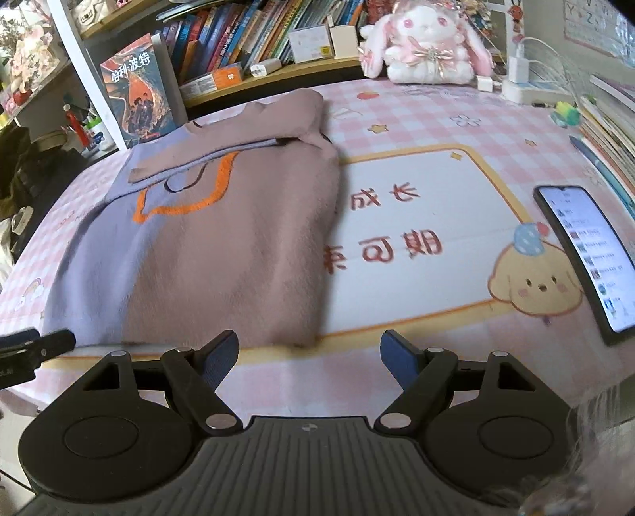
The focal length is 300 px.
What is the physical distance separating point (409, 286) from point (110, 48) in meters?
0.878

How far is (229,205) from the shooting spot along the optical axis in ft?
0.930

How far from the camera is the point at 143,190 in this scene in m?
0.358

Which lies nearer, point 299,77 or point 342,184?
point 342,184

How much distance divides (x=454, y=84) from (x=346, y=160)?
1.076ft

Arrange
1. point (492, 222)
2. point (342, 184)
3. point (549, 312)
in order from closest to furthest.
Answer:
point (549, 312) < point (492, 222) < point (342, 184)

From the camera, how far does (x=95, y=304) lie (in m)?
0.235

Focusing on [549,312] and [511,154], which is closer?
[549,312]

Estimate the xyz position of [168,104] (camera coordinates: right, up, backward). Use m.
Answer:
(-0.279, 0.319, -0.480)

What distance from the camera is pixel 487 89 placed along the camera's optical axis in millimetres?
375

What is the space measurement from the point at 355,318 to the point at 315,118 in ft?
0.940

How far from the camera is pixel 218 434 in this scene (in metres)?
0.053

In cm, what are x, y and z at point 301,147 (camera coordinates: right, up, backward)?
(-0.8, 13.6, -32.3)

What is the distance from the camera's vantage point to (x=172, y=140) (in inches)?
17.98

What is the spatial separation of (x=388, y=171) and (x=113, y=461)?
0.968 ft

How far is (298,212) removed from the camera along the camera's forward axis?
25.1cm

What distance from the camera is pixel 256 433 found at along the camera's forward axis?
5.3 cm

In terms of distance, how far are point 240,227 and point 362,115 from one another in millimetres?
251

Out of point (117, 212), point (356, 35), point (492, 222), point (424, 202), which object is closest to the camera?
point (492, 222)

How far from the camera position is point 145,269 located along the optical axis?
0.244m

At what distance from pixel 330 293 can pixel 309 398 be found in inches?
2.88

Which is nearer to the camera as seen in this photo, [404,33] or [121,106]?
[404,33]

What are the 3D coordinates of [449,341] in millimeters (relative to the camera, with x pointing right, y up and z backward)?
(85, -46, -160)
